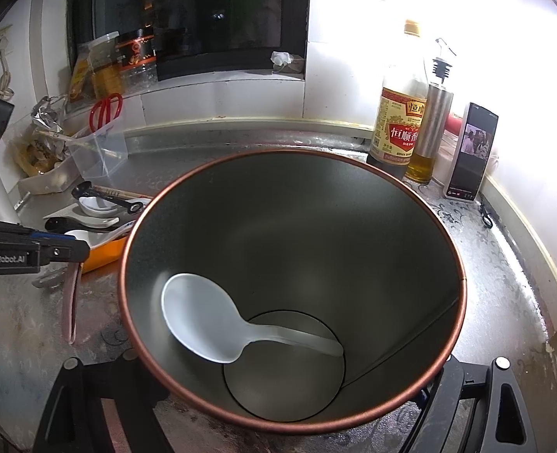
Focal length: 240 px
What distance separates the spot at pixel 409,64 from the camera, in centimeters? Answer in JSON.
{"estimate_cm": 21.4}

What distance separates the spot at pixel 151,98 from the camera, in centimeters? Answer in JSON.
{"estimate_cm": 34.5}

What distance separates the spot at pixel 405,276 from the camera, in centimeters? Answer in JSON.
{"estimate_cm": 8.1}

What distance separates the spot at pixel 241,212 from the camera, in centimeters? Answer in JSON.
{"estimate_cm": 9.4}

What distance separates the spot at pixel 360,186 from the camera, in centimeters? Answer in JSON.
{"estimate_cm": 8.3}

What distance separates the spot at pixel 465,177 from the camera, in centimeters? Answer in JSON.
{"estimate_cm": 28.3}

